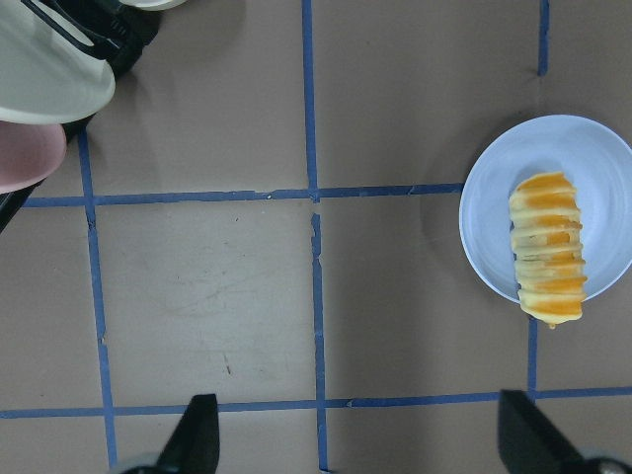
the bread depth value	446 millimeters
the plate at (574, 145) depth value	482 millimeters
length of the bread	151 millimeters
